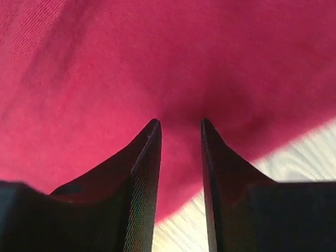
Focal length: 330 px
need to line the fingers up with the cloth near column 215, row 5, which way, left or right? right
